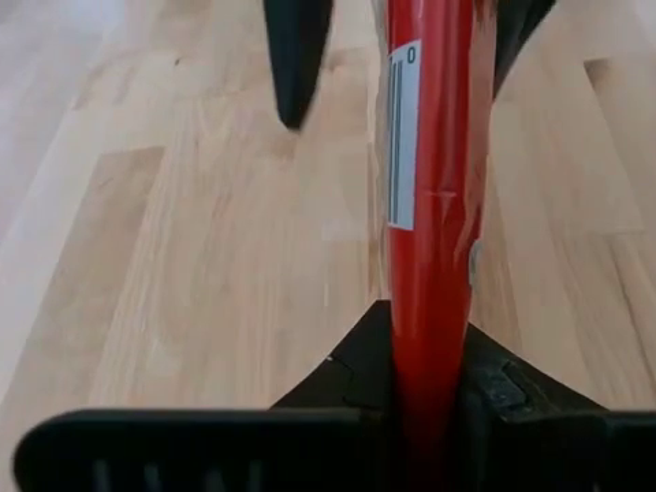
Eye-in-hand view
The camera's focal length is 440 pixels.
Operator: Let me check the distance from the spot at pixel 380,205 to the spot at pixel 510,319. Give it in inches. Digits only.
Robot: 3.7
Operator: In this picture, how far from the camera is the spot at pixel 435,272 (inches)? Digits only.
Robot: 2.7
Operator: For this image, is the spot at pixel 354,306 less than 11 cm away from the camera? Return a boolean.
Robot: False
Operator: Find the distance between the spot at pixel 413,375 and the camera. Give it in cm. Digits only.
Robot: 7.2
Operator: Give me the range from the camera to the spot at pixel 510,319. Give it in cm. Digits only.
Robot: 20.0
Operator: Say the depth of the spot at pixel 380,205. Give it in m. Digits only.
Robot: 0.252
